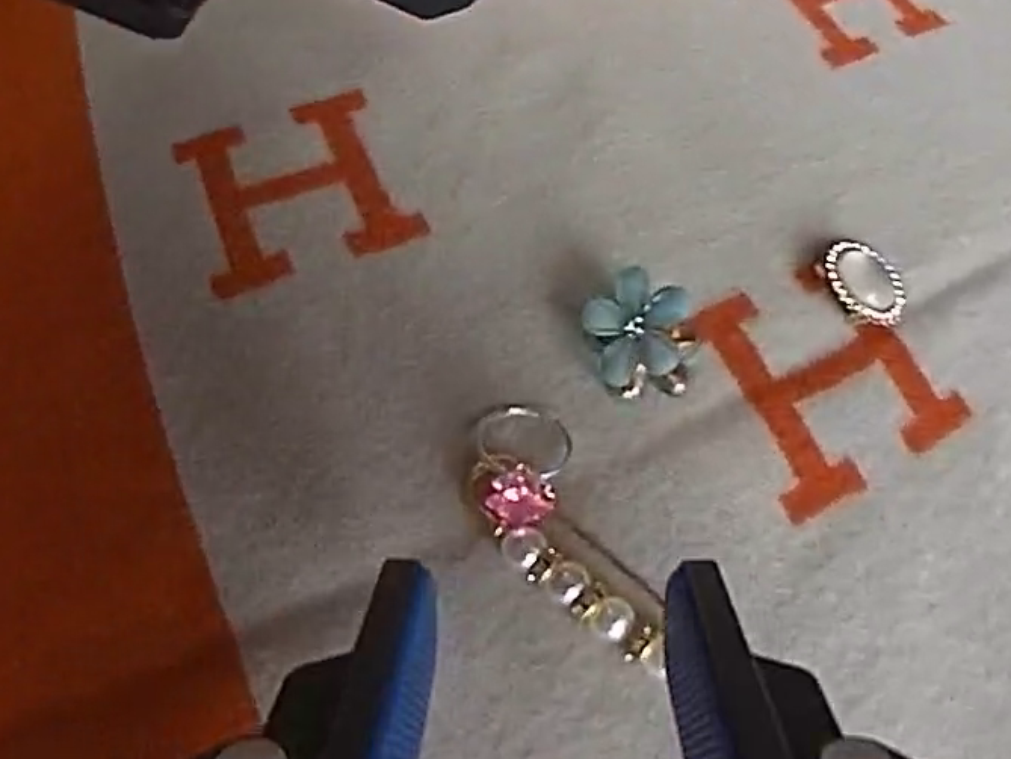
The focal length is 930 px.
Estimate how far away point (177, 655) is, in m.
0.14
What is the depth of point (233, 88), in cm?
20.1
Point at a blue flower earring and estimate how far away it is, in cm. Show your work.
Pixel: (639, 331)
Opposite edges: (626, 268), (649, 383)
Size in pixels = √((649 - 626)² + (383 - 268)²) = 117 px
True size ≈ 2.3 cm
Depth = focal length × true size / size in pixels = 930 × 2.3 / 117 = 18.3 cm
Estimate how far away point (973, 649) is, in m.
0.15
